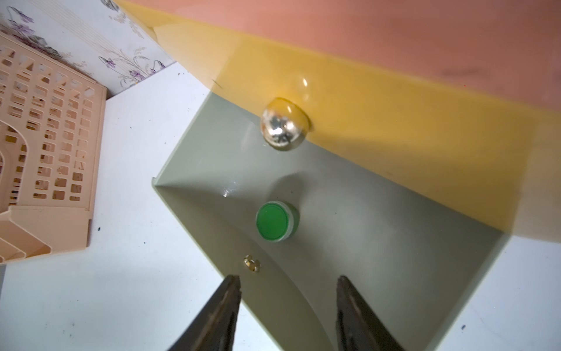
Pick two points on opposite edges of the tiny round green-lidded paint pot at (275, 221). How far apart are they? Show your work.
Physical size: about 3.5 cm
Edge pixels: (269, 241), (282, 202)
Size in the image = sqrt((282 - 269)^2 + (241 - 202)^2) = 41 px
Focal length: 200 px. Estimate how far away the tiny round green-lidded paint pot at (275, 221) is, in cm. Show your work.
Depth = focal length * physical size / size in the image = 200 * 3.5 / 41 = 17.1 cm
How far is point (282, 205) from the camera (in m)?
0.18
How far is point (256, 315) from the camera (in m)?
0.13
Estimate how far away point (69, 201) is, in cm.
34.0
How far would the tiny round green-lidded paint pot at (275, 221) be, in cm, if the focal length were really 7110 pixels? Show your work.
Depth = focal length * physical size / size in the image = 7110 * 3.5 / 41 = 607.0 cm
